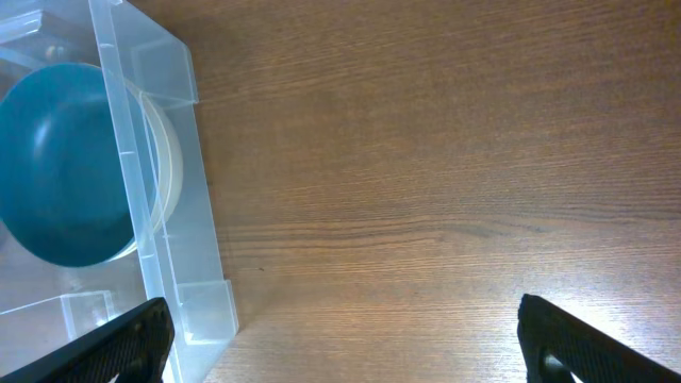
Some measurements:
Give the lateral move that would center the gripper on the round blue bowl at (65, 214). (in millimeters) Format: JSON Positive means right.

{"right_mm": -315}

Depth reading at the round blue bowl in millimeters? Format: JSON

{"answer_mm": 393}

